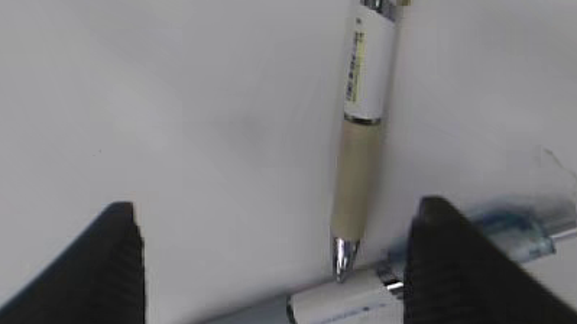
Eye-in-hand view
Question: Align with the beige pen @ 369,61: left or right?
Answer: right

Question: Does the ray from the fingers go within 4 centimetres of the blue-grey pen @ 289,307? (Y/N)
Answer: N

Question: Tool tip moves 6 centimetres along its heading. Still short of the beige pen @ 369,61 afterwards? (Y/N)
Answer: Y

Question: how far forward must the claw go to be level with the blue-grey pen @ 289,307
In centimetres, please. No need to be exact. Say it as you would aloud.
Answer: eight centimetres

